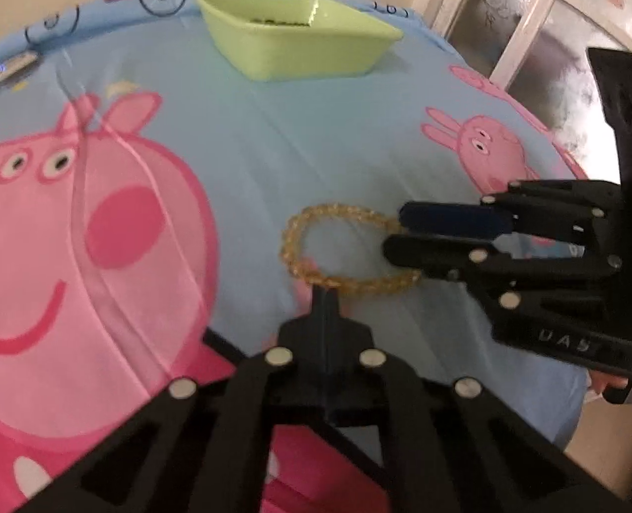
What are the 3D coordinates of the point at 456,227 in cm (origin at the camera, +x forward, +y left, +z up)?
(14.1, -7.0, 1.3)

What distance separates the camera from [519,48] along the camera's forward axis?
382 millimetres

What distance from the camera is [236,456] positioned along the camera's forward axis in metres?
0.051

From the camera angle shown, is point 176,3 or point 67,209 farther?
point 176,3

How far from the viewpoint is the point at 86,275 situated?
10.6 centimetres

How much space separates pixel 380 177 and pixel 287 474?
0.535 feet

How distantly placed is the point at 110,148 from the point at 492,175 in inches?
11.08

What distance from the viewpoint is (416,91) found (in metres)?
0.273

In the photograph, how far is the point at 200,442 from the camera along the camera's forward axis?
0.063 metres

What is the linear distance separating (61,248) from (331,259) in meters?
0.131

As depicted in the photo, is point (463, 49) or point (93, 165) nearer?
point (93, 165)

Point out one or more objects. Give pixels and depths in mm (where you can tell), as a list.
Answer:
- blue cartoon-pig cloth (342, 125): 202 mm
- amber bead bracelet (302, 255)

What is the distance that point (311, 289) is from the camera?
131mm

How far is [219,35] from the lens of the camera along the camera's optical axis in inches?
8.26

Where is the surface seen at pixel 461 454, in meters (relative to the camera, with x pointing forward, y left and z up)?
(0.055, -0.034, -0.048)

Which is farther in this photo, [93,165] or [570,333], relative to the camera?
[93,165]

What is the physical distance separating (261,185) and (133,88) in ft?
0.477

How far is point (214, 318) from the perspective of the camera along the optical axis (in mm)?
114
